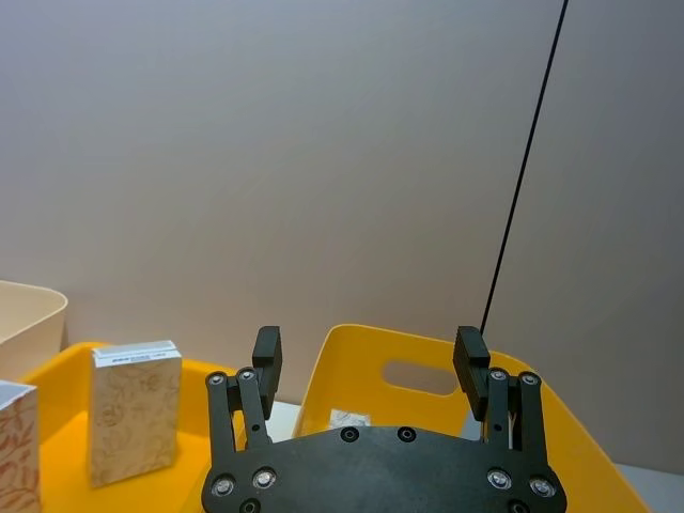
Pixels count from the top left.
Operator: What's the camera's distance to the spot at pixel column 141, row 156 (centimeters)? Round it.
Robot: 44
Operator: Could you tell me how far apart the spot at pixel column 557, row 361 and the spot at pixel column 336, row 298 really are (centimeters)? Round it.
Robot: 25
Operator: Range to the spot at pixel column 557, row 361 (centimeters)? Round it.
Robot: 46
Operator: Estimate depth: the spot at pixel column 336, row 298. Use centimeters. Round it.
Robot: 46
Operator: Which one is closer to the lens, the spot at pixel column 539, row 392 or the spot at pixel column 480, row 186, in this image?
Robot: spot at pixel column 539, row 392
